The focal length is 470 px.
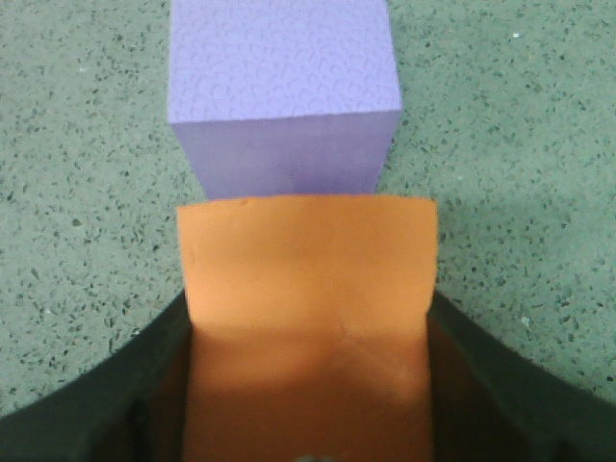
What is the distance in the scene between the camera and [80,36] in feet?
0.665

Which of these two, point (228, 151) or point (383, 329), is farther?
point (228, 151)

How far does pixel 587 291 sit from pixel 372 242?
10.6 centimetres

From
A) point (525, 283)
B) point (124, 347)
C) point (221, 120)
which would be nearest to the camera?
point (124, 347)

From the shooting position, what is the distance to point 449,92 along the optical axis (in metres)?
0.191

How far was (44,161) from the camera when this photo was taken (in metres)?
0.182

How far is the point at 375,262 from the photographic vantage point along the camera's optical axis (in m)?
0.098

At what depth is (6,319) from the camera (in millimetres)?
161

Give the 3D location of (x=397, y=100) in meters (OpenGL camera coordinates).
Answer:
(0.023, 0.028, -0.121)

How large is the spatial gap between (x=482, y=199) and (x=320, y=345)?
10.5cm

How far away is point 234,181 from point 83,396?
0.091m

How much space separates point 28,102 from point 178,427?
0.157 m

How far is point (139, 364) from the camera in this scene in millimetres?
81

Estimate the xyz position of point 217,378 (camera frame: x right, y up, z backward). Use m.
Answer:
(-0.019, -0.034, -0.096)

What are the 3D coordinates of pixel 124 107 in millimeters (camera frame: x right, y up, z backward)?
(-74, 41, -190)

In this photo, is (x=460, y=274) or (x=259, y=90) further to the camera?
(x=460, y=274)

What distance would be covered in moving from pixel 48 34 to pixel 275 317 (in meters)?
0.178

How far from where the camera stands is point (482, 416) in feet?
0.251

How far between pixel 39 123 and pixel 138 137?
1.56 inches

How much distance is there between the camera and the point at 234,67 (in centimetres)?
12.5

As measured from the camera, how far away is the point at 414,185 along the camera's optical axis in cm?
17.7

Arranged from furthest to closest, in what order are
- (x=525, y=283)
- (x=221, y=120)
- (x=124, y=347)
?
(x=525, y=283)
(x=221, y=120)
(x=124, y=347)

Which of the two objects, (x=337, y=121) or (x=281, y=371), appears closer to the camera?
(x=281, y=371)
